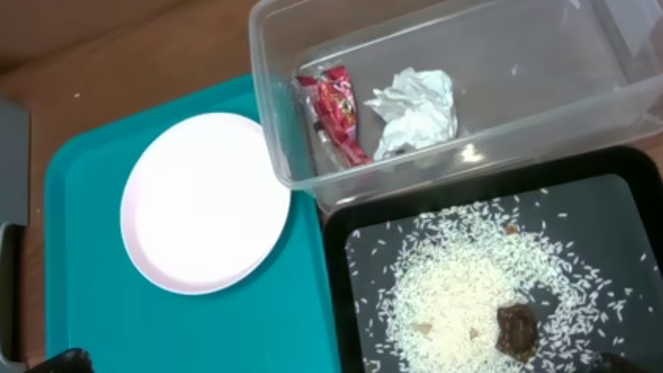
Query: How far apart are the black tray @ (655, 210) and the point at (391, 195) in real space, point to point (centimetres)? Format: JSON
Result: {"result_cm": 20.7}
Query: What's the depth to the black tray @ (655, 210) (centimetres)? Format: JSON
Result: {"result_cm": 39.0}
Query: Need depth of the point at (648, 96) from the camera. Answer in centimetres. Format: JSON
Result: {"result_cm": 36.5}
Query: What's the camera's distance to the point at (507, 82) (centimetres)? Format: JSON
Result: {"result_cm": 47.2}
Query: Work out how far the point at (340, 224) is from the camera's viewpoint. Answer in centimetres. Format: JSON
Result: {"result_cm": 46.6}
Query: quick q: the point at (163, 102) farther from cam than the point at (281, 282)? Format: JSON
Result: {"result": true}
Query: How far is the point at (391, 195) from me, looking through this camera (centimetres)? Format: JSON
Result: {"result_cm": 44.2}
